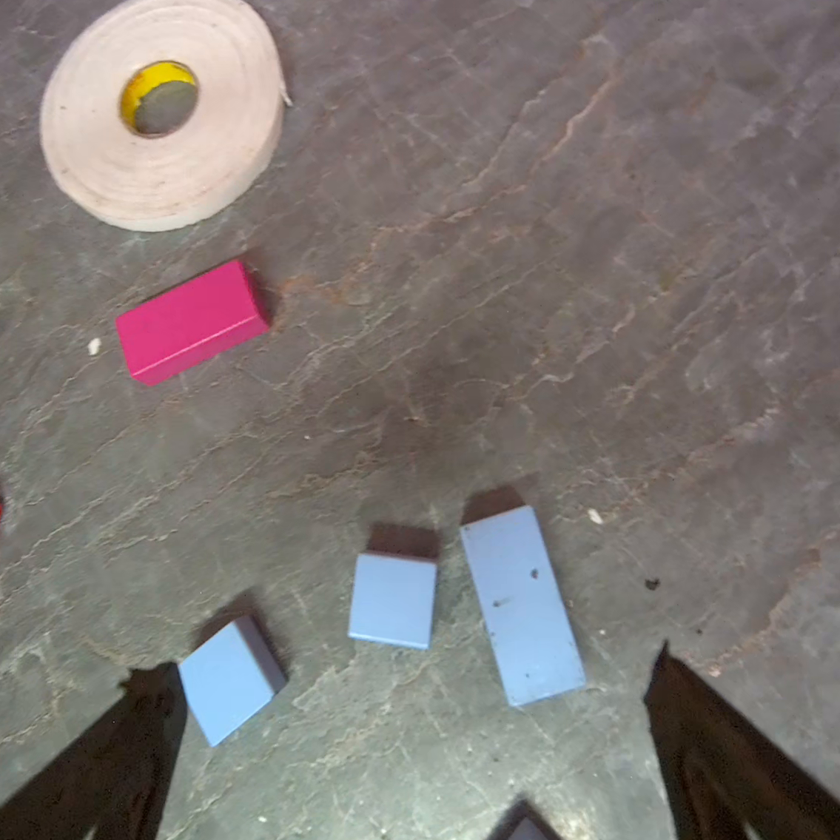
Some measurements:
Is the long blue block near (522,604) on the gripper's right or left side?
right
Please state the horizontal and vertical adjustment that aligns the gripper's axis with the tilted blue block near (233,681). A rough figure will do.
7 centimetres left, then 8 centimetres down
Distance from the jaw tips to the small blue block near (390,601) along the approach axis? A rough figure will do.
~7 centimetres
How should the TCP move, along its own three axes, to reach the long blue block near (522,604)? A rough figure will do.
4 centimetres right, then 5 centimetres down, then 7 centimetres forward
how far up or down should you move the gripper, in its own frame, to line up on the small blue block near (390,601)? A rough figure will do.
5 centimetres down
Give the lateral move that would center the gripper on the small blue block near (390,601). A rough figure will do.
1 centimetre left
